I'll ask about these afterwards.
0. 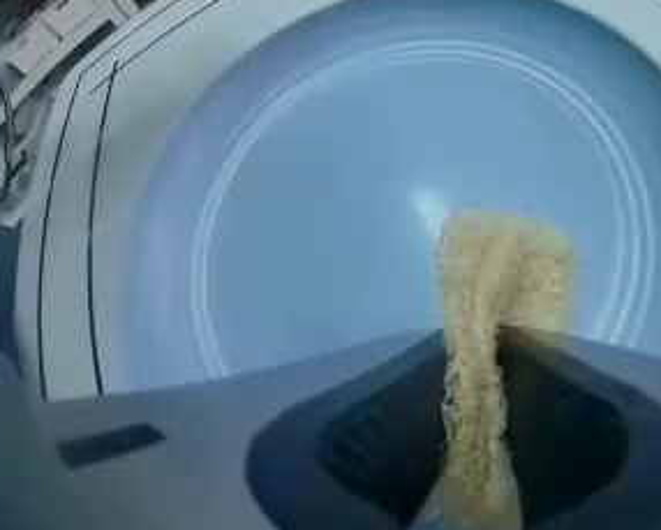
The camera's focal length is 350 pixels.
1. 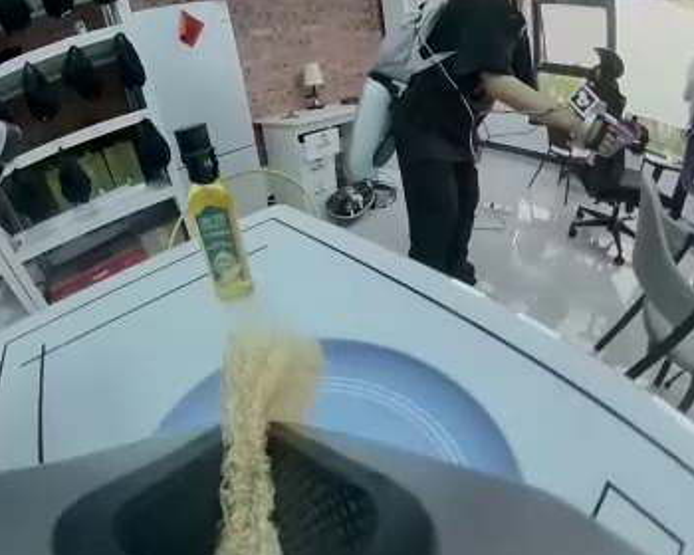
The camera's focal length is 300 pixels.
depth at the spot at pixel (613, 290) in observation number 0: 0.101 m
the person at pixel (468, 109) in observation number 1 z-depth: 0.927 m
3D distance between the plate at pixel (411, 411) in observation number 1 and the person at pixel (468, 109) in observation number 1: 1.009 m
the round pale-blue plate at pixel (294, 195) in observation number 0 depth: 0.181 m
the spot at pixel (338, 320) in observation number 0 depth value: 0.156 m
